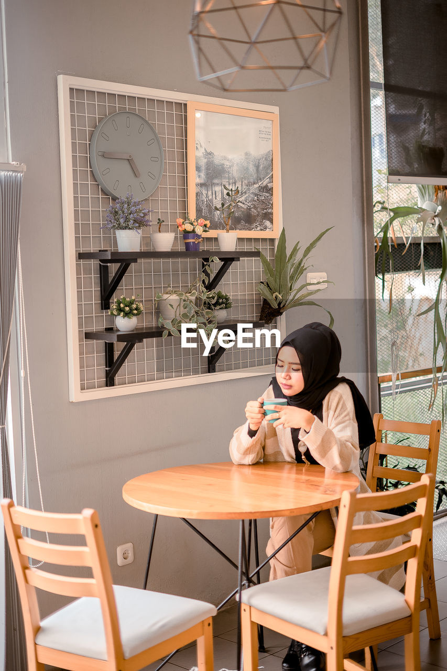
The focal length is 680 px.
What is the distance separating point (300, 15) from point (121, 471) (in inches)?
92.9

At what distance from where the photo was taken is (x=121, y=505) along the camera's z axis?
2820 millimetres

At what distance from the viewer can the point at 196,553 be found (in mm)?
3074

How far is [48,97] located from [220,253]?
941mm

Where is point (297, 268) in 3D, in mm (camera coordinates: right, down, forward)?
(350, -316, 3234)

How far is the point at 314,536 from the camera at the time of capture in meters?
2.52

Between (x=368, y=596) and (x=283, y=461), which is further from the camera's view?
(x=283, y=461)

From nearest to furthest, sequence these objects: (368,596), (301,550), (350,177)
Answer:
1. (368,596)
2. (301,550)
3. (350,177)

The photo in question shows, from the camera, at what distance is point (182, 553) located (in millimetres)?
3021

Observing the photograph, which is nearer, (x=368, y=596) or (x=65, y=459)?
(x=368, y=596)

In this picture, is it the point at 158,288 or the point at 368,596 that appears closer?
the point at 368,596

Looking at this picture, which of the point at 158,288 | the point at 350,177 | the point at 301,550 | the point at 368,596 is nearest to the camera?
the point at 368,596

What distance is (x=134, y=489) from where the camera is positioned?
2270 mm

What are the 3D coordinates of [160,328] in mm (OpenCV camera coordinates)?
(-262, -27, 2820)

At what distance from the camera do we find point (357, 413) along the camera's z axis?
2.65m

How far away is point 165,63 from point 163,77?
6cm

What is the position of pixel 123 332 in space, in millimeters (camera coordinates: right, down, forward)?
(-393, -13, 2684)

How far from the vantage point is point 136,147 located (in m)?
2.78

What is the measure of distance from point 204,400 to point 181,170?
3.40 feet

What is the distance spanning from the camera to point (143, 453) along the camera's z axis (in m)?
2.89

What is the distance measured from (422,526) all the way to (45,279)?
157cm

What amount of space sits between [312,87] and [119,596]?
8.71 feet

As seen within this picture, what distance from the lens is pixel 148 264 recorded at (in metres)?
2.90
